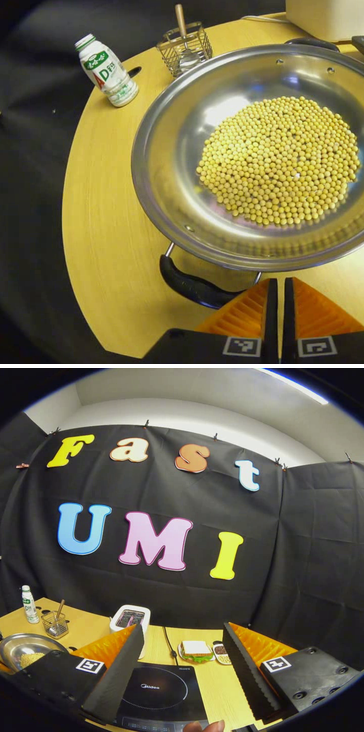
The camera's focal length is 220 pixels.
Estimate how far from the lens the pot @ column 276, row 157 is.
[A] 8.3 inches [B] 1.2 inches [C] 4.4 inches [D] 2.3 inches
A
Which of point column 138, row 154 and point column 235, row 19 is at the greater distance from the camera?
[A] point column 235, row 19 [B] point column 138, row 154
A
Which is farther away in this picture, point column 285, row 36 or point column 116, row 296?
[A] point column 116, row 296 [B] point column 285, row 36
B
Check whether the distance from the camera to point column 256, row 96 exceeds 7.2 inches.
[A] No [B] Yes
B
